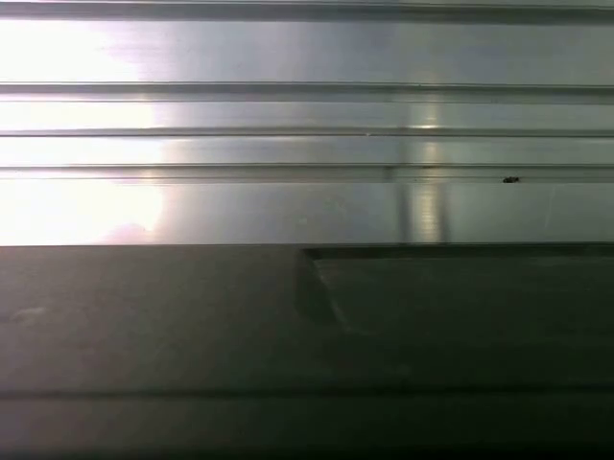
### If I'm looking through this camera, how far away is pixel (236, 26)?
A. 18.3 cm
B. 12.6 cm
A.

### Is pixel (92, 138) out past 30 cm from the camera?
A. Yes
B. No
B.

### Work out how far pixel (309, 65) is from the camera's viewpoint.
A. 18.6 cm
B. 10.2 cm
A.

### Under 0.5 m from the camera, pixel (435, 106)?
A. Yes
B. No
A.

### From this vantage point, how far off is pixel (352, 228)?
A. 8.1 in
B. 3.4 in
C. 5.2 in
A.

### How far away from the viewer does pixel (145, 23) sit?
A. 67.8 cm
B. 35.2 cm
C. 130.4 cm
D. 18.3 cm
D.

